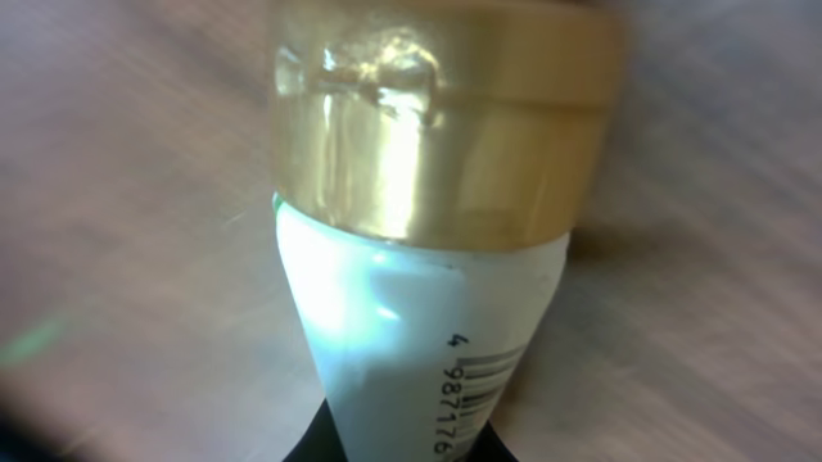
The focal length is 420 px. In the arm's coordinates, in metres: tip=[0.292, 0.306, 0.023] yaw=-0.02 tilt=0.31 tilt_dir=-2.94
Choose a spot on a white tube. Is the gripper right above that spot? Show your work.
White tube: at (434, 365)
Spot straight below the gripper: (439, 302)
Gap right in the picture ~ 0.009 m
Gap up in the picture ~ 0.018 m, ignoring height (the point only appears below the landing spot because of the viewpoint)
Picture right, in the arm's axes = (cos(yaw), sin(yaw)) = (cos(-0.02), sin(-0.02)) = (1.000, -0.020)
Picture up, in the arm's axes = (-sin(yaw), cos(yaw)) = (0.020, 1.000)
Move = gap right * picture right + gap up * picture up = 0.009 * (1.000, -0.020) + 0.018 * (0.020, 1.000) = (0.009, 0.018) m
Target = tip + move = (0.292, 0.306) + (0.009, 0.018) = (0.301, 0.324) m
Length of the move = sqrt(0.009**2 + 0.018**2) = 0.02012 m
Lined up (within 0.02 m)? 0.02012 >= 0.02, so no
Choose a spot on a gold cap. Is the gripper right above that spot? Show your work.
Gold cap: at (443, 96)
Spot straight below the gripper: (439, 302)
Gap right in the picture ~ 0.000 m
Gap up in the picture ~ 0.059 m
Picture right, in the arm's axes = (cos(yaw), sin(yaw)) = (cos(-0.02), sin(-0.02)) = (1.000, -0.020)
Picture up, in the arm's axes = (-sin(yaw), cos(yaw)) = (0.020, 1.000)
Move = gap right * picture right + gap up * picture up = 0.000 * (1.000, -0.020) + 0.059 * (0.020, 1.000) = (0.001, 0.059) m
Target = tip + move = (0.292, 0.306) + (0.001, 0.059) = (0.293, 0.365) m
Length of the move = sqrt(0.001**2 + 0.059**2) = 0.059 m
Lined up (within 0.02 m)? 0.059 >= 0.02, so no
